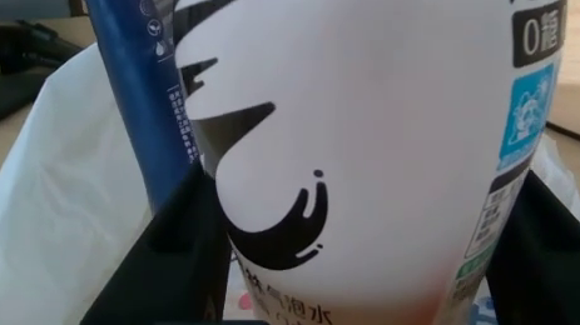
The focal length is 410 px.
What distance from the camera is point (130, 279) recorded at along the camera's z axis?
0.079 metres

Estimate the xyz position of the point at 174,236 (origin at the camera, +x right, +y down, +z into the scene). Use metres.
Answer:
(-0.024, 0.016, 0.091)

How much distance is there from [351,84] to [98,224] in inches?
7.27

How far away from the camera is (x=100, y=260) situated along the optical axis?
0.209 meters

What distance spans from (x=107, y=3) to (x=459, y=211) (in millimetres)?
117

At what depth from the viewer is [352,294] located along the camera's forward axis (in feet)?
0.259

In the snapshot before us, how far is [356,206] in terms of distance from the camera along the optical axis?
69 millimetres

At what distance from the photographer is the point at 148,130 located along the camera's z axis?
0.504ft

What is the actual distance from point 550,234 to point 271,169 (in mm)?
60

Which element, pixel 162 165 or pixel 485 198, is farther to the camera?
pixel 162 165

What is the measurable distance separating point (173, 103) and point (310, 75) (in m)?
0.101

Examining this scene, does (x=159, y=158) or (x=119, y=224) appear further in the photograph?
(x=119, y=224)

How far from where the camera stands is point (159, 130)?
15.4cm

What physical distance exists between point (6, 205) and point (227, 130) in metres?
0.151

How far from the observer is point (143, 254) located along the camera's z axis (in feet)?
0.277

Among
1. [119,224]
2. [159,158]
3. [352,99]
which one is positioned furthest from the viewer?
[119,224]

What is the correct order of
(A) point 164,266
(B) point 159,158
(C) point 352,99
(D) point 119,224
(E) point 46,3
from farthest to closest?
(E) point 46,3 → (D) point 119,224 → (B) point 159,158 → (A) point 164,266 → (C) point 352,99

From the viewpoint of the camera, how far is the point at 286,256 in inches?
3.11

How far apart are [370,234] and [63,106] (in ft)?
0.620

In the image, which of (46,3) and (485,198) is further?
(46,3)

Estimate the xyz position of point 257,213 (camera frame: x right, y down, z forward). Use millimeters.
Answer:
(-6, 9, 78)

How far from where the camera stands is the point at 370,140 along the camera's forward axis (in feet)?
0.206

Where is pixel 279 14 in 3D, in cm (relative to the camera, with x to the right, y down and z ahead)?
(-0.1, -2.1, 5.9)
